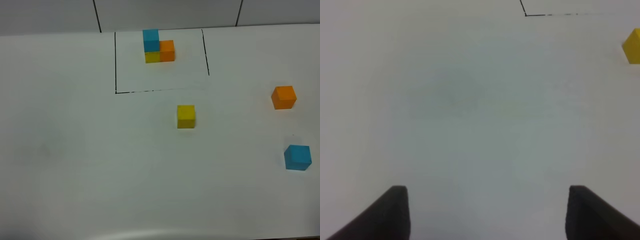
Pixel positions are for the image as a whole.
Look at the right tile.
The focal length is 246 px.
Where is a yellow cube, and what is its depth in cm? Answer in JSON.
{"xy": [633, 46], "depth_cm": 44.4}
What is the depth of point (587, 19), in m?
0.502
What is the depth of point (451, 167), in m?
0.335
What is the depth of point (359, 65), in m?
0.409
